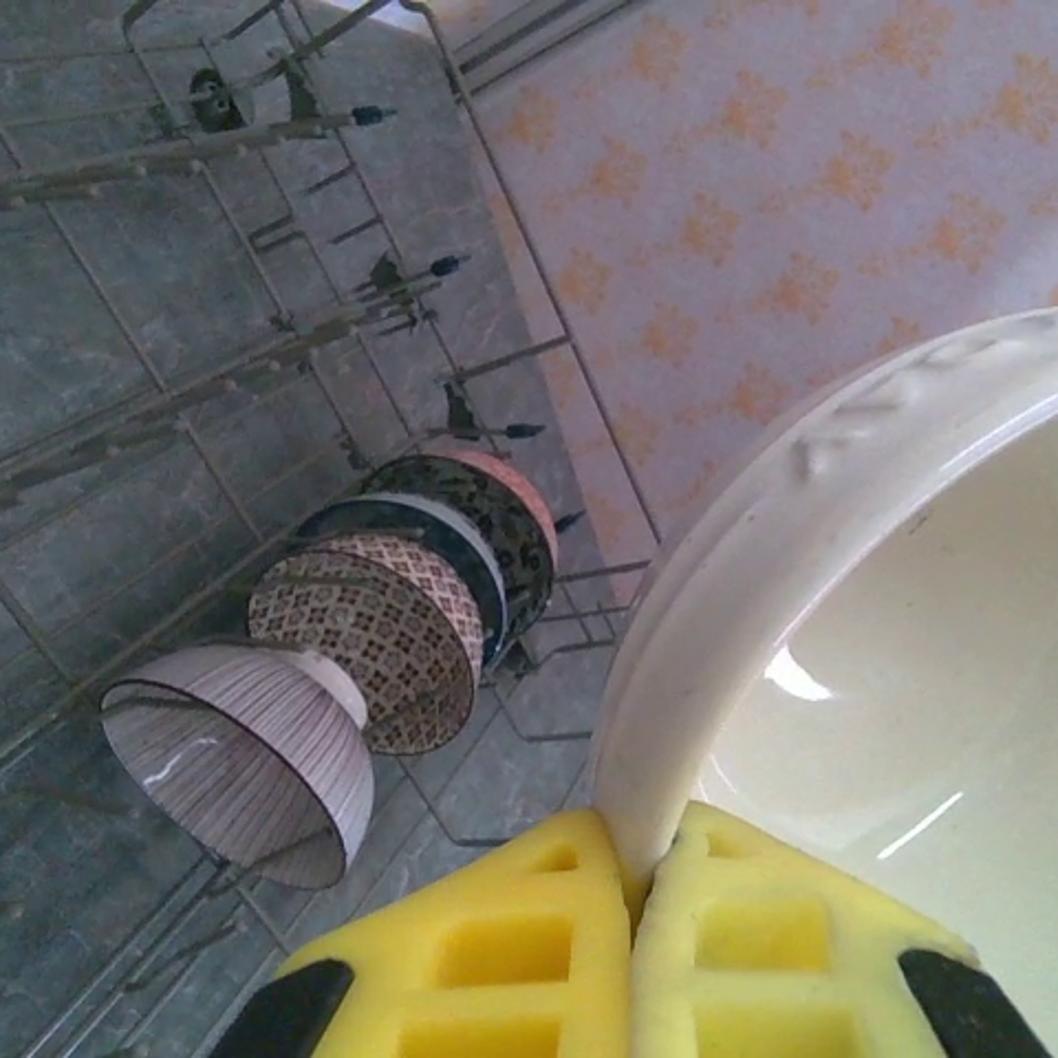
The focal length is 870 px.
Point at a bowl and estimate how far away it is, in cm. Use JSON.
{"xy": [283, 732], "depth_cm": 29.6}
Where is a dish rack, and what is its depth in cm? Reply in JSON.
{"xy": [219, 131], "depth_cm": 49.2}
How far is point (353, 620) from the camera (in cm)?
38.1
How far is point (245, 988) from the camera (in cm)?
41.3
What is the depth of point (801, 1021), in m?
0.06
